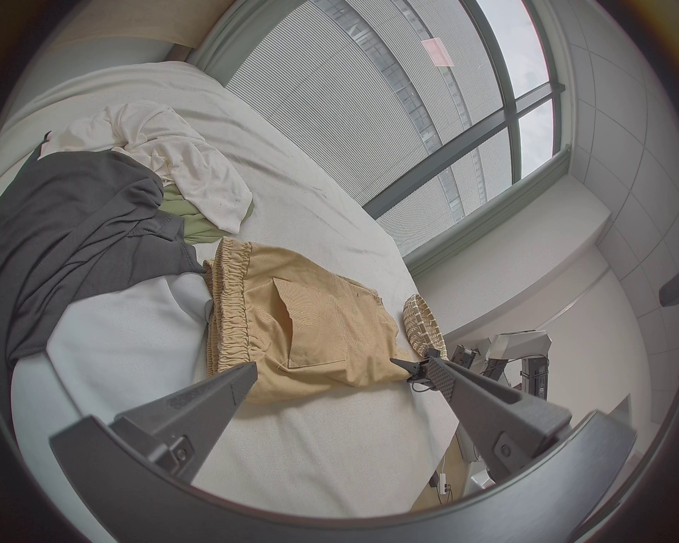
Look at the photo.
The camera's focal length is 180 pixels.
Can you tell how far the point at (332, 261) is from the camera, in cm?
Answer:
It's roughly 46.4 cm from the lens.
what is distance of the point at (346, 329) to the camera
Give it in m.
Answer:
0.311 m, roughly.
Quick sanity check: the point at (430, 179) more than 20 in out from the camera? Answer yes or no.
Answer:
yes
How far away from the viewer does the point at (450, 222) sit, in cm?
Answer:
Its depth is about 172.0 cm.
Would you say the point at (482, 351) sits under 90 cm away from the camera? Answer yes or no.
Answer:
no
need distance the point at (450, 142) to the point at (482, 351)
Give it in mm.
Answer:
About 2200 mm.
